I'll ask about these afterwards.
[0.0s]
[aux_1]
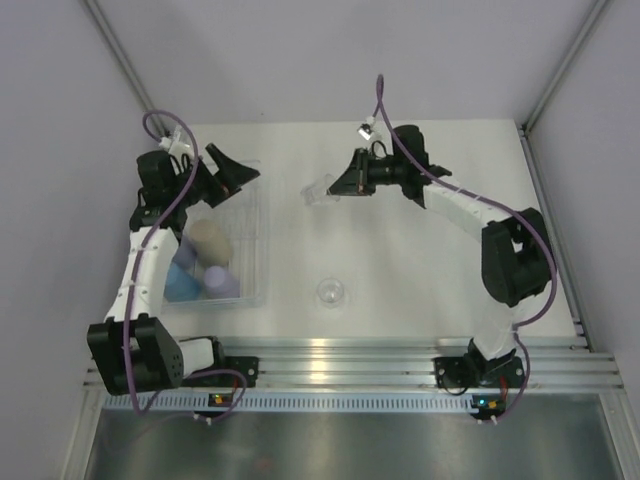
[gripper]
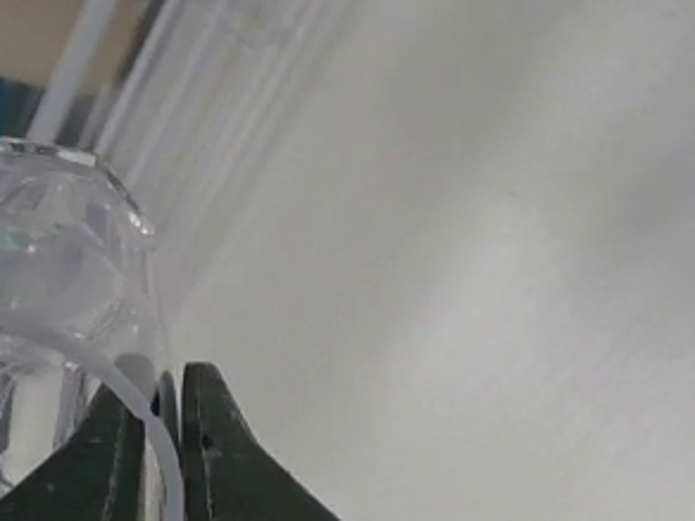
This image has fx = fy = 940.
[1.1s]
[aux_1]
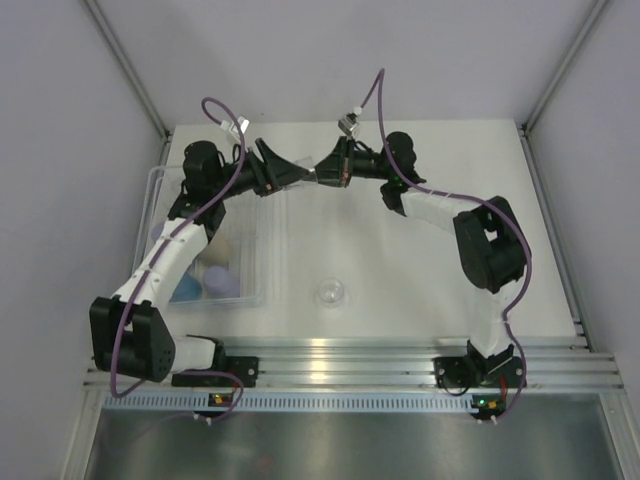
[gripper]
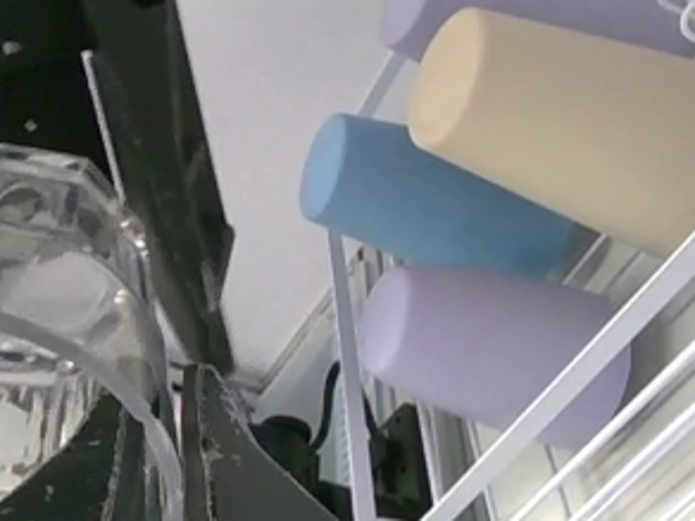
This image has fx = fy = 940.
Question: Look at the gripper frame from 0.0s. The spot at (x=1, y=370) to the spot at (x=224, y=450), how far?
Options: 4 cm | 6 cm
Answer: 6 cm

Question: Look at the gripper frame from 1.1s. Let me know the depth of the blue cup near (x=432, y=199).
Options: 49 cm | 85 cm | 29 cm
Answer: 49 cm

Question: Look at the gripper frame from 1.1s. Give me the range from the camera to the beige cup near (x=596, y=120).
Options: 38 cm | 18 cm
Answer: 38 cm

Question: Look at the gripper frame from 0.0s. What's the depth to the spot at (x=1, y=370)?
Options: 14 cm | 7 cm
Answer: 14 cm

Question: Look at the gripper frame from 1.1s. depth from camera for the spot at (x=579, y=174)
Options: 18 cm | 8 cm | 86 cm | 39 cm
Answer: 39 cm

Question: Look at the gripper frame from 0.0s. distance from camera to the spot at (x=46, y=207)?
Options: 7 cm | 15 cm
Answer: 15 cm

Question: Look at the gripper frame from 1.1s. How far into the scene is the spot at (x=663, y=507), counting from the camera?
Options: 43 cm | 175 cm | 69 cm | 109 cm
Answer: 43 cm

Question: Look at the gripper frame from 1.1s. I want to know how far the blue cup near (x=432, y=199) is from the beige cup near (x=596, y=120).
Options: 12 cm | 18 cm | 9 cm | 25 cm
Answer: 12 cm

